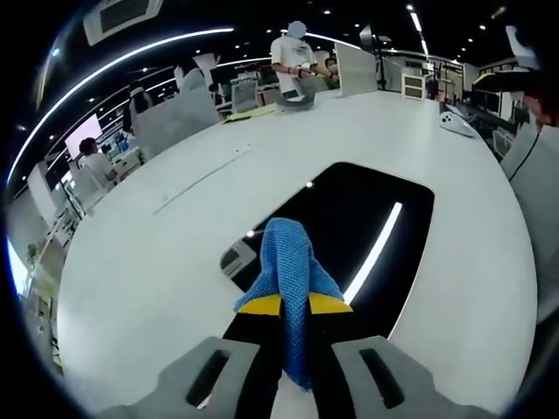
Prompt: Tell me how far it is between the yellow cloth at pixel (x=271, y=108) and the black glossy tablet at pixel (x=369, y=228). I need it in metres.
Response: The distance separating the yellow cloth at pixel (x=271, y=108) and the black glossy tablet at pixel (x=369, y=228) is roughly 0.890 m.

